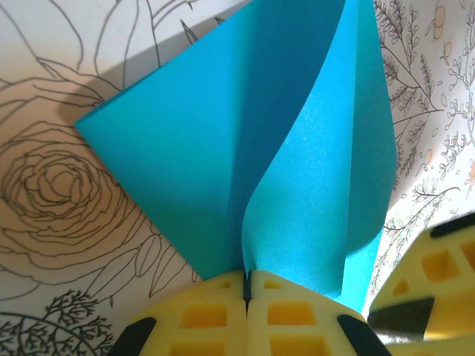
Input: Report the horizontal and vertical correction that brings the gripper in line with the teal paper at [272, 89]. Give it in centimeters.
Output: right 0.6 and up 6.0
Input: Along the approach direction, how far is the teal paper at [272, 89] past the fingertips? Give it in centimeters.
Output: 0.7
